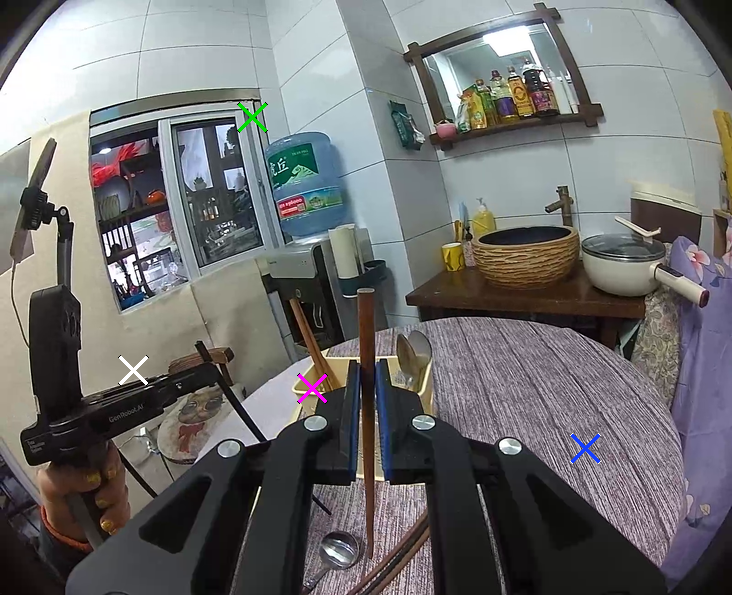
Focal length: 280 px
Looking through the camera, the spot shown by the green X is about 1018 mm away.
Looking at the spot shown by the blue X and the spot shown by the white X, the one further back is the spot shown by the white X.
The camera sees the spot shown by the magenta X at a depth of 317 mm.
